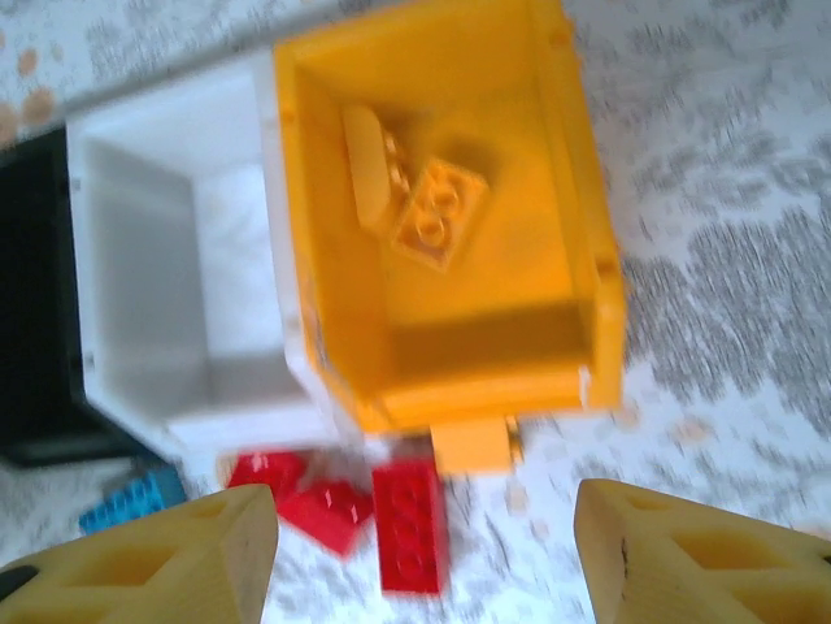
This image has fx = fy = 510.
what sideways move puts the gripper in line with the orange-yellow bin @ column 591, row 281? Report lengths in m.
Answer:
0.064 right
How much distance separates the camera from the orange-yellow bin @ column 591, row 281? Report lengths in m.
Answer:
0.191
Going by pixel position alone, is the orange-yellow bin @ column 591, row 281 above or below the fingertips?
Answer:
above
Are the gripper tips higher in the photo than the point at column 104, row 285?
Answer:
no
